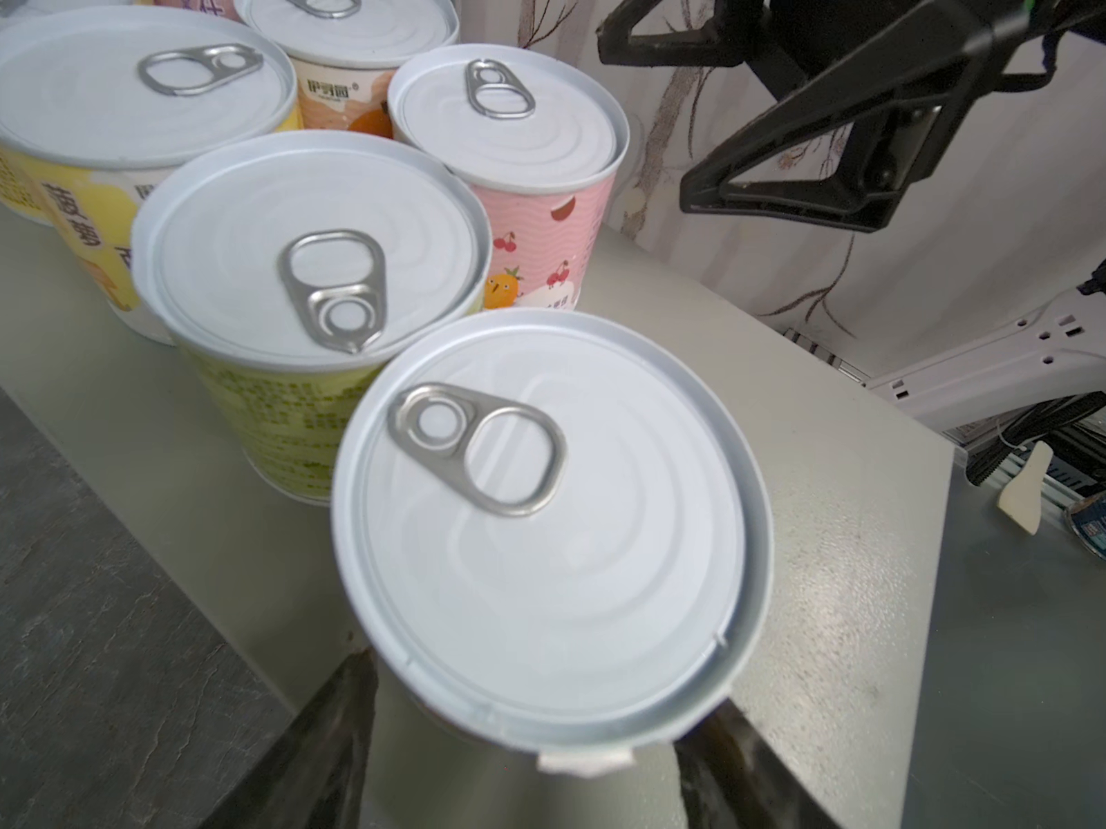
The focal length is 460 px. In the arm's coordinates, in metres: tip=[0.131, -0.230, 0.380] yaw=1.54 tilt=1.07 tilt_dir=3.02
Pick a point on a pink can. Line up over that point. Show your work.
Pink can: pixel (499, 110)
Going straight down, the gripper lands at: (517, 676)
Error right in the picture ≈ -0.011 m
Error up in the picture ≈ 0.140 m
Picture right, in the arm's axes = (cos(yaw), sin(yaw)) = (cos(1.54), sin(1.54)) = (0.031, 1.000)
Picture up, in the arm's axes = (-sin(yaw), cos(yaw)) = (-1.000, 0.031)
Move = error right × picture right + error up × picture up = -0.011 × (0.031, 1.000) + 0.140 × (-1.000, 0.031) = (-0.140, -0.007) m
Target = tip + move = (0.131, -0.230) + (-0.140, -0.007) = (-0.009, -0.237) m
Distance to move = √((-0.140)² + (-0.007)²) = 0.140 m
Lined up before moving (within 0.02 m)? 0.140 ≥ 0.02, so no
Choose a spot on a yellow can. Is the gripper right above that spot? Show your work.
Yellow can: pixel (314, 243)
Going straight down, the gripper lands at: (517, 676)
Error right in the picture ≈ -0.051 m
Error up in the picture ≈ 0.074 m
Picture right, in the arm's axes = (cos(yaw), sin(yaw)) = (cos(1.54), sin(1.54)) = (0.031, 1.000)
Picture up, in the arm's axes = (-sin(yaw), cos(yaw)) = (-1.000, 0.031)
Move = error right × picture right + error up × picture up = -0.051 × (0.031, 1.000) + 0.074 × (-1.000, 0.031) = (-0.076, -0.049) m
Target = tip + move = (0.131, -0.230) + (-0.076, -0.049) = (0.055, -0.279) m
Distance to move = √((-0.076)² + (-0.049)²) = 0.090 m
Lined up (within 0.02 m)? 0.090 ≥ 0.02, so no
